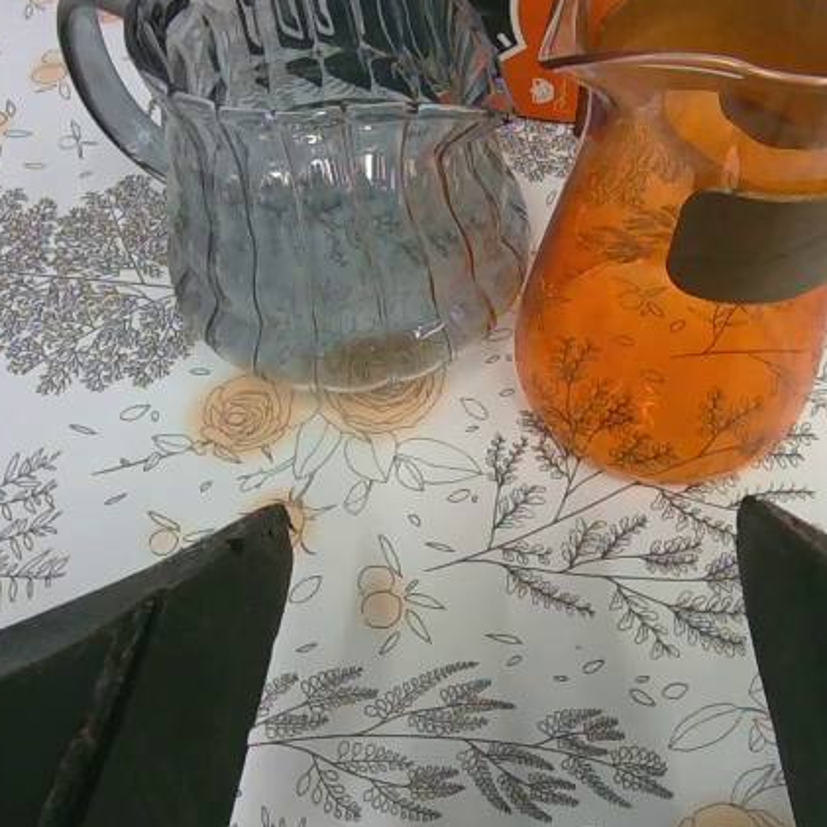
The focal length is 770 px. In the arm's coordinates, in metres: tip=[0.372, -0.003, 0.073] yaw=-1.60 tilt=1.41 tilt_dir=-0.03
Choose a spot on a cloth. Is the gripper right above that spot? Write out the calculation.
Cloth: at (513, 700)
Where the gripper would land: (515, 622)
Gap right in the picture ≈ 0.000 m
Gap up in the picture ≈ -0.019 m
Picture right, in the arm's axes = (cos(yaw), sin(yaw)) = (cos(-1.60), sin(-1.60)) = (-0.029, -1.000)
Picture up, in the arm's axes = (-sin(yaw), cos(yaw)) = (1.000, -0.029)
Move = gap right × picture right + gap up × picture up = 0.000 × (-0.029, -1.000) + (-0.019) × (1.000, -0.029) = (-0.019, 0.001) m
Goal = tip + move = (0.372, -0.003) + (-0.019, 0.001) = (0.353, -0.002) m
Length of the move = √((-0.019)² + 0.001²) = 0.019 m
Lined up (within 0.02 m)? 0.019 < 0.02, so yes
